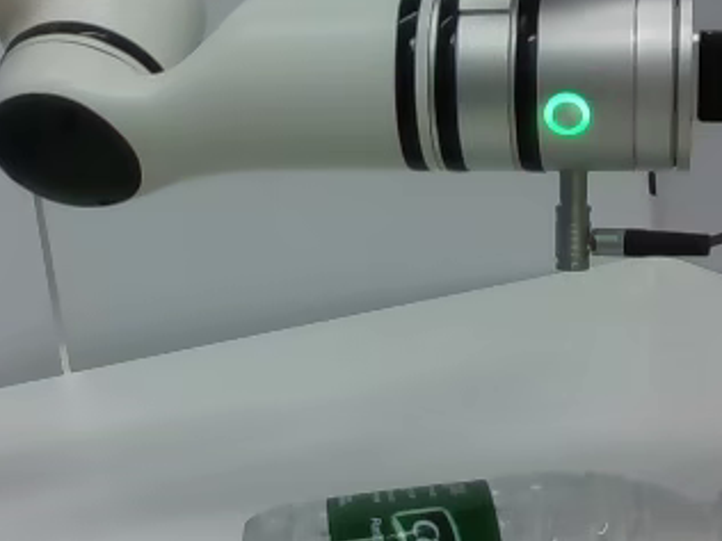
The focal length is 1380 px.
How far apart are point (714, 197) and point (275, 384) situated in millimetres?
309

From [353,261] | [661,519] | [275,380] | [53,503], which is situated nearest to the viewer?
[661,519]

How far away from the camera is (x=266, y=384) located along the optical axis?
2.560ft

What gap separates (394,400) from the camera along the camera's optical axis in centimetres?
73.0

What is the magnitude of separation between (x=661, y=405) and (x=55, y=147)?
37.3 centimetres

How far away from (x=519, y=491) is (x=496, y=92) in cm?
14.2

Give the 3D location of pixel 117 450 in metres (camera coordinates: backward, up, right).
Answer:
(-0.703, -0.091, -0.123)

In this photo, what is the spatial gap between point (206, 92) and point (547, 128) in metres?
0.099

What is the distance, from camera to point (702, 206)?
2.924 ft

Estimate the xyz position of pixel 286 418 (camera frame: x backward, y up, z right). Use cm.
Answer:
(-72.1, -7.7, -3.9)

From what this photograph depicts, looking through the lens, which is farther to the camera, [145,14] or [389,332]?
[389,332]

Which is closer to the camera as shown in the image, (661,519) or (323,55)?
(323,55)

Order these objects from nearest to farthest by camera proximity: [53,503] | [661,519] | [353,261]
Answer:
[661,519] → [53,503] → [353,261]

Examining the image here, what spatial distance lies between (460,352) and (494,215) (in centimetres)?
15.4

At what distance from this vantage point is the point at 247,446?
2.261 ft

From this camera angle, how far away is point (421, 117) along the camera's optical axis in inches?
15.35

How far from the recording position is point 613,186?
3.073 ft

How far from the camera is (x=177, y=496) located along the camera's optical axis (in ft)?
2.087

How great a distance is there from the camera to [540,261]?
0.937m

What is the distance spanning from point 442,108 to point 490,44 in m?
0.022

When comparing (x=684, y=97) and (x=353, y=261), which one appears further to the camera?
(x=353, y=261)

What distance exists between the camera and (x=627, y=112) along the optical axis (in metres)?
0.383

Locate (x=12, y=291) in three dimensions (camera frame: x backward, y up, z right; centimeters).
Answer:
(-85.3, -1.3, -21.5)
